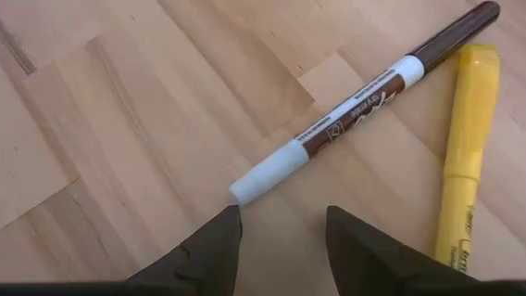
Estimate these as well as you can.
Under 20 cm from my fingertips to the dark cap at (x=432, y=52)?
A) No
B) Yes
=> B
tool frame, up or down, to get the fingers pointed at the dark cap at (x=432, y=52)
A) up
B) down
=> A
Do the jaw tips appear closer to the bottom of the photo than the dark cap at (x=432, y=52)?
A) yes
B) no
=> A
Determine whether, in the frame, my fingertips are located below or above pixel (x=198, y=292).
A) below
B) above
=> B
